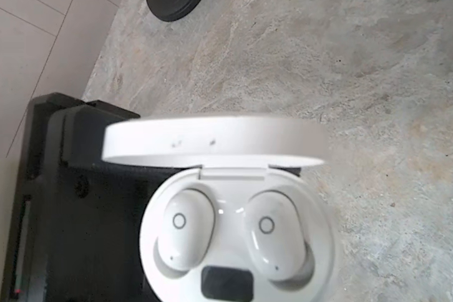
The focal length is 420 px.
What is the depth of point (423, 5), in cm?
40.9
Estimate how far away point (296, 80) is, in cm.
47.0
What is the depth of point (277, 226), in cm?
10.7
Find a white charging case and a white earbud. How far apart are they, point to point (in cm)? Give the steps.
White charging case: at (229, 151), depth: about 9.8 cm
White earbud: at (188, 223), depth: about 11.5 cm
Gap across the image: about 2.3 cm
Depth gap = 11.5 - 9.8 = 1.7 cm
Total distance = sqrt(gap across the image^2 + depth gap^2) = sqrt(2.3^2 + 1.7^2) = 2.9 cm
